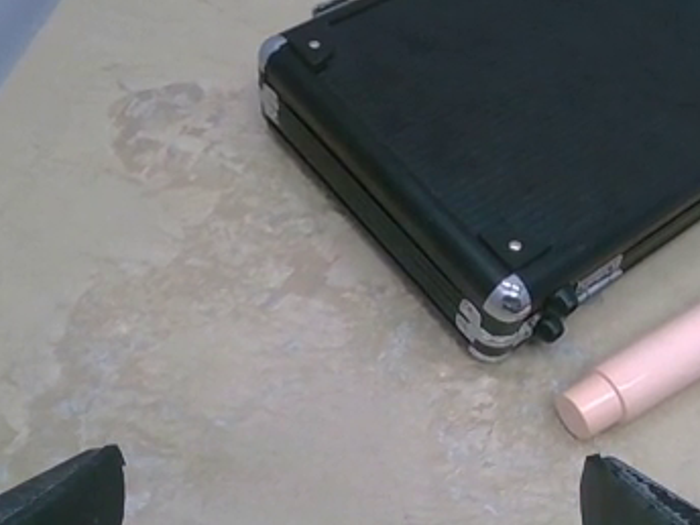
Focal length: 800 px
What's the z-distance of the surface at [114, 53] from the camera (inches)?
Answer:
It's roughly 20.2in from the lens.
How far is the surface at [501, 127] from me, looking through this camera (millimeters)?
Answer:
400mm.
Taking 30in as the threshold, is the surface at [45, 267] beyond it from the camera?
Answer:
no
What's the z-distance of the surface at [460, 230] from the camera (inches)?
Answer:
Around 14.3in.
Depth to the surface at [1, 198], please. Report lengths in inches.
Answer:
17.6in.
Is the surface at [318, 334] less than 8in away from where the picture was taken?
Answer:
no
